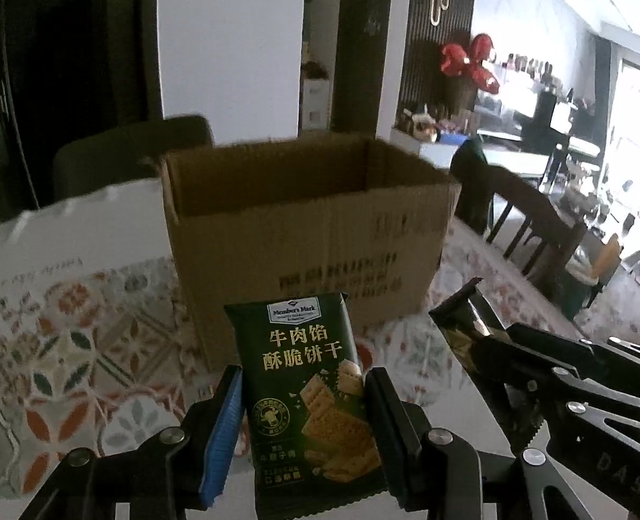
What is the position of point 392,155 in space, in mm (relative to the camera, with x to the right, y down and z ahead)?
(78, -115, 339)

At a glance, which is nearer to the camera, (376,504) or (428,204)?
(376,504)

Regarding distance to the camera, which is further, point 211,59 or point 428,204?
point 211,59

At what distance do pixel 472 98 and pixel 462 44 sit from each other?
49.5 centimetres

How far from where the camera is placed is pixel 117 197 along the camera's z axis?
532 mm

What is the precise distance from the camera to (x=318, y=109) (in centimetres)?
339.3

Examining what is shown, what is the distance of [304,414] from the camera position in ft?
0.35

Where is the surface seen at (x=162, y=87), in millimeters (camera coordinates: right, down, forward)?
(-617, -716, 1079)

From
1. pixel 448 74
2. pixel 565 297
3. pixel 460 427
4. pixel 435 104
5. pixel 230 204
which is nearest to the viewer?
pixel 460 427

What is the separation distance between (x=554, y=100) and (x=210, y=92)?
351.3 cm

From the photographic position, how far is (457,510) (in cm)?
4.7

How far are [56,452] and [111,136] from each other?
619 millimetres

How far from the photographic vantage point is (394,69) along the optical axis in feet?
7.52

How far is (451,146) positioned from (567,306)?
145.9cm

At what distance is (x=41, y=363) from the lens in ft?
0.79

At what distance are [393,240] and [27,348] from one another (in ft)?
1.33

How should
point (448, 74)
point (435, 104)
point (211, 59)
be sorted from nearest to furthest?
1. point (211, 59)
2. point (448, 74)
3. point (435, 104)

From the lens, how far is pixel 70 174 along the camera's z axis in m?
0.53

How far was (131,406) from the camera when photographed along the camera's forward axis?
22.9cm

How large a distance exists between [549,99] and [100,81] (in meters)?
3.95

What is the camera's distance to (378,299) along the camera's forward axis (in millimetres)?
298

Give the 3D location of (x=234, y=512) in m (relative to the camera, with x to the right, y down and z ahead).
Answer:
(-0.059, 0.175, 0.173)

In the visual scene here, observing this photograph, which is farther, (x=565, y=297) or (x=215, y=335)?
(x=565, y=297)
